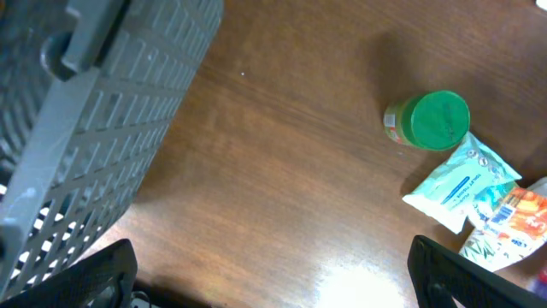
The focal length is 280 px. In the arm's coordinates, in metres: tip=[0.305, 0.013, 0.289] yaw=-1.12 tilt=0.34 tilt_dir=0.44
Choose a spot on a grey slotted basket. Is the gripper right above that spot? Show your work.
Grey slotted basket: at (74, 204)
Spot straight below the gripper: (273, 155)
Error right in the image ~ -0.143 m
Error up in the image ~ -0.015 m
Image right, in the arm's axes = (cos(yaw), sin(yaw)) = (cos(-1.12), sin(-1.12)) = (0.436, -0.900)
Image up, in the arm's axes = (-sin(yaw), cos(yaw)) = (0.900, 0.436)
Move = error right * image right + error up * image up = -0.143 * (0.436, -0.900) + (-0.015) * (0.900, 0.436) = (-0.076, 0.122) m
Target = tip + move = (0.305, 0.013) + (-0.076, 0.122) = (0.229, 0.135) m
Distance to move = sqrt((-0.076)**2 + 0.122**2) = 0.144 m
Lined up (within 0.02 m)? 0.144 >= 0.02, so no
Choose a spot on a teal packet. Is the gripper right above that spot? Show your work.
Teal packet: at (475, 170)
Spot straight below the gripper: (273, 155)
Error right in the image ~ 0.256 m
Error up in the image ~ -0.011 m
Image right, in the arm's axes = (cos(yaw), sin(yaw)) = (cos(-1.12), sin(-1.12)) = (0.436, -0.900)
Image up, in the arm's axes = (-sin(yaw), cos(yaw)) = (0.900, 0.436)
Move = error right * image right + error up * image up = 0.256 * (0.436, -0.900) + (-0.011) * (0.900, 0.436) = (0.102, -0.235) m
Target = tip + move = (0.305, 0.013) + (0.102, -0.235) = (0.407, -0.222) m
Distance to move = sqrt(0.102**2 + (-0.235)**2) = 0.256 m
Lined up (within 0.02 m)? 0.256 >= 0.02, so no
